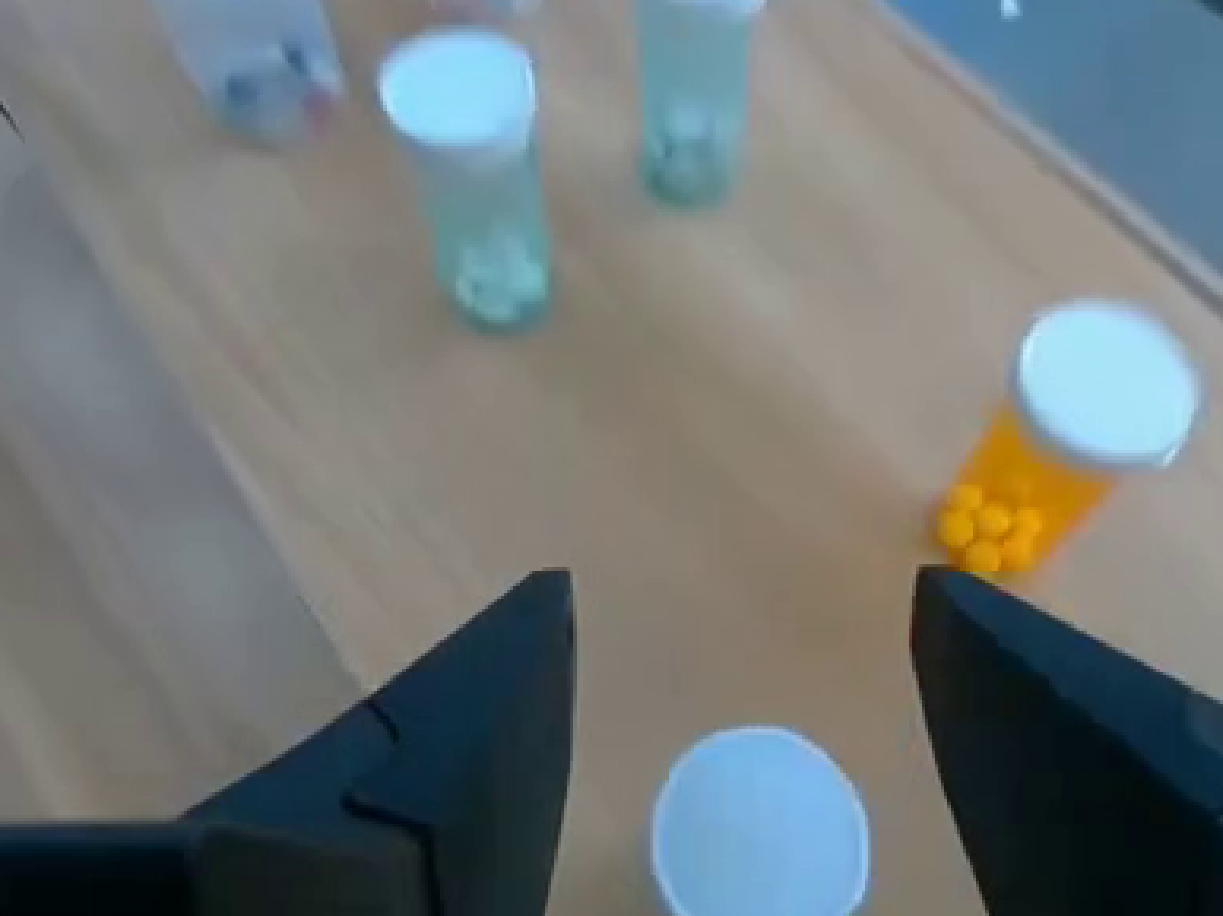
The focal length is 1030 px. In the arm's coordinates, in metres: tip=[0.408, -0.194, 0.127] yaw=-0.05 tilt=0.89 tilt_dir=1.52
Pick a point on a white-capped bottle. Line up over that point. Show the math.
White-capped bottle: pixel (761, 835)
Going straight down, the gripper lands at: (723, 780)
Error right in the picture ≈ 0.001 m
Error up in the picture ≈ -0.019 m
Picture right, in the arm's axes = (cos(yaw), sin(yaw)) = (cos(-0.05), sin(-0.05)) = (0.999, -0.050)
Picture up, in the arm's axes = (-sin(yaw), cos(yaw)) = (0.050, 0.999)
Move = error right × picture right + error up × picture up = 0.001 × (0.999, -0.050) + (-0.019) × (0.050, 0.999) = (0.000, -0.019) m
Goal = tip + move = (0.408, -0.194) + (0.000, -0.019) = (0.408, -0.213) m
Length of the move = √(0.000² + (-0.019)²) = 0.019 m
Lined up to begin with (within 0.02 m)? 0.019 < 0.02, so yes
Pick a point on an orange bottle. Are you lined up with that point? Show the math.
Orange bottle: pixel (1059, 448)
Going straight down, the gripper lands at: (723, 780)
Error right in the picture ≈ 0.046 m
Error up in the picture ≈ 0.034 m
Picture right, in the arm's axes = (cos(yaw), sin(yaw)) = (cos(-0.05), sin(-0.05)) = (0.999, -0.050)
Picture up, in the arm's axes = (-sin(yaw), cos(yaw)) = (0.050, 0.999)
Move = error right × picture right + error up × picture up = 0.046 × (0.999, -0.050) + 0.034 × (0.050, 0.999) = (0.048, 0.032) m
Goal = tip + move = (0.408, -0.194) + (0.048, 0.032) = (0.456, -0.162) m
Length of the move = √(0.048² + 0.032²) = 0.058 m
Lined up (within 0.02 m)? 0.058 ≥ 0.02, so no
